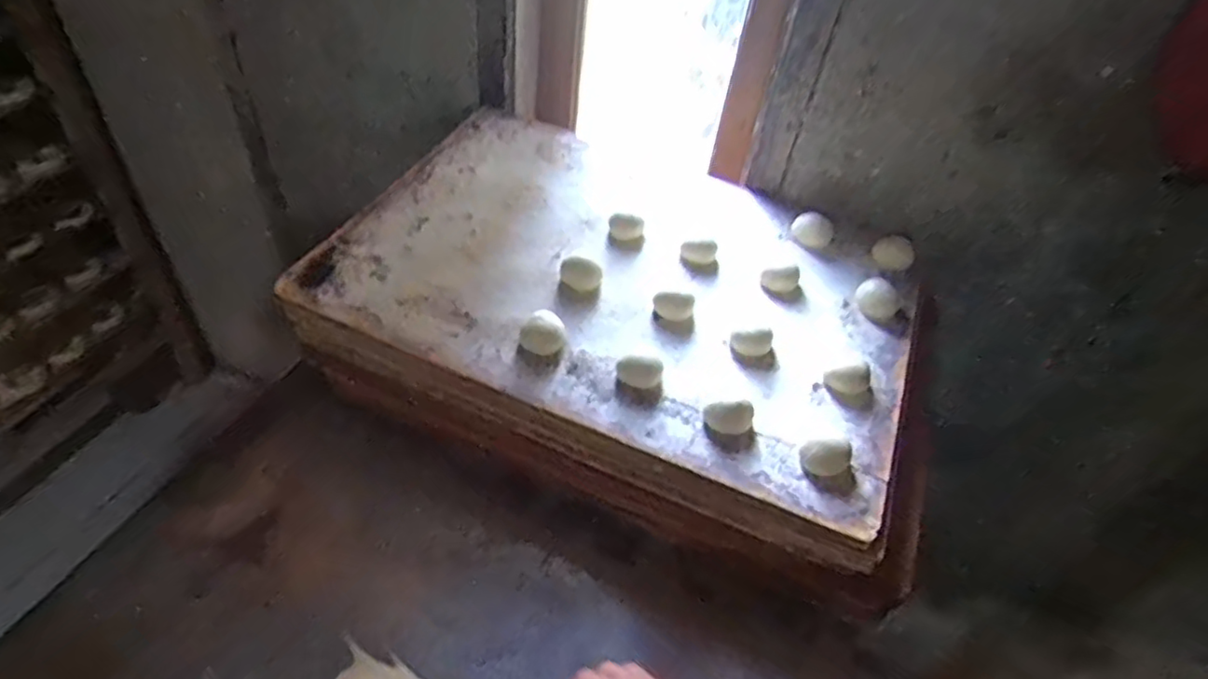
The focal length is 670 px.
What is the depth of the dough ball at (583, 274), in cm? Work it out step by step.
Opposite edges: (559, 273), (603, 273)
Actual span ~ 4.6 cm
Span in the image = 603 - 559 = 44 px
Distance = focal length * actual span / span in the image = 670 * 4.6 / 44 = 70.0 cm
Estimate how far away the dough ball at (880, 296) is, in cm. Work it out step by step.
Opposite edges: (862, 282), (892, 318)
Actual span ~ 4.9 cm
Span in the image = sqrt((892 - 862)**2 + (318 - 282)**2) = 47 px
Distance = focal length * actual span / span in the image = 670 * 4.9 / 47 = 69.9 cm
